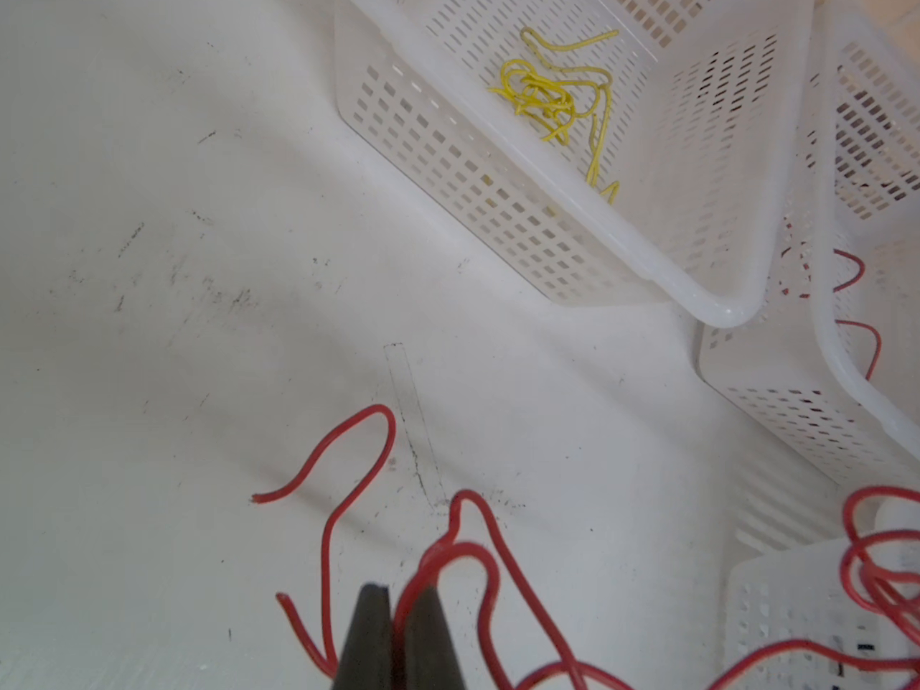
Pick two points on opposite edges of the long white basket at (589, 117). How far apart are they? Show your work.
Actual size ≈ 27.2 cm
Edges: (344, 117), (796, 117)
Size in the image = 796 - 344 = 452 px
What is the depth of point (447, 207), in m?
0.294
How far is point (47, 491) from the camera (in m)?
0.191
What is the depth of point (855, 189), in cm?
47.9
